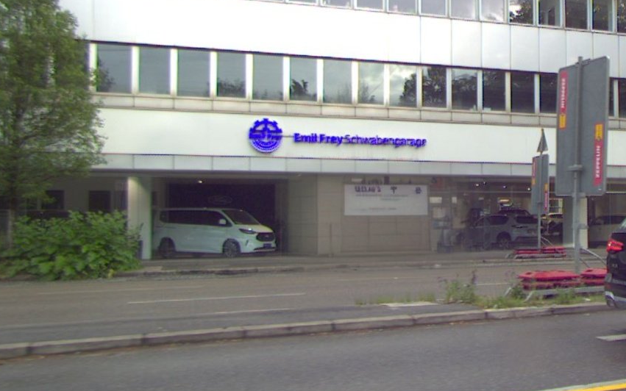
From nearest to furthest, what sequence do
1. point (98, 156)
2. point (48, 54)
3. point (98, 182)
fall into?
point (48, 54), point (98, 156), point (98, 182)

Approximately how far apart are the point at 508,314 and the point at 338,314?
2.20 m

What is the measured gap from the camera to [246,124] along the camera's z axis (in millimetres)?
26464

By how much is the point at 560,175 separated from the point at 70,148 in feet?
61.2

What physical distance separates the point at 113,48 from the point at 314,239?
10366 mm

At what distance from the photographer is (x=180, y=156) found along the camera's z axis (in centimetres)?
2616

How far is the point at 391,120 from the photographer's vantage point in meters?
27.2

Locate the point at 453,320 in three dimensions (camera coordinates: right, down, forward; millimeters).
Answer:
(1702, 1468, 8638)

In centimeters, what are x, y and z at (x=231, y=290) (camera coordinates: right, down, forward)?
(-141, 166, 1374)

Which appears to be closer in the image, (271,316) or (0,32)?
(271,316)

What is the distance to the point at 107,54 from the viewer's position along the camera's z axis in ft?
91.1

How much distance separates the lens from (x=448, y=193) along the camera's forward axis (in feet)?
103

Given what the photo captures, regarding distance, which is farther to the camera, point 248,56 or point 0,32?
point 248,56

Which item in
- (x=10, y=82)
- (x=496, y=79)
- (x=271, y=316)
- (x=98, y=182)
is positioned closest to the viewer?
(x=271, y=316)

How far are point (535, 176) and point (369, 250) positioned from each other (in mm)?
6631

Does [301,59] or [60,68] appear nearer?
[60,68]

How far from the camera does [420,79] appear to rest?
101 feet

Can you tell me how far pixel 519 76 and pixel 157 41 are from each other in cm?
1533

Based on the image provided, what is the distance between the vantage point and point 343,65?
94.7 feet

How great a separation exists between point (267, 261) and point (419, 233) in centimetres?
802

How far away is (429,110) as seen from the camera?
27.4 m

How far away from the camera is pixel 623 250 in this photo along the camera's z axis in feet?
23.9

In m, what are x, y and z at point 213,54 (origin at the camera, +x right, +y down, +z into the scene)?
(-3.32, -4.76, 26.68)
